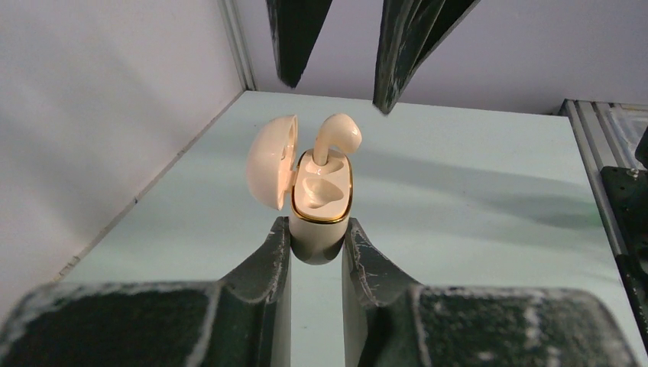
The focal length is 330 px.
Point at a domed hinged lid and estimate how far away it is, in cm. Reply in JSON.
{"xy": [273, 151], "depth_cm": 11.7}
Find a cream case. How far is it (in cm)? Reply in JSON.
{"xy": [318, 183], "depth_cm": 12.5}
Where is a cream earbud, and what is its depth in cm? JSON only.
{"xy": [338, 134], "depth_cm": 12.1}
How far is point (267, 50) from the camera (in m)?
0.80
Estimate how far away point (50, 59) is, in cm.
43.4
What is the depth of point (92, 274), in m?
0.46
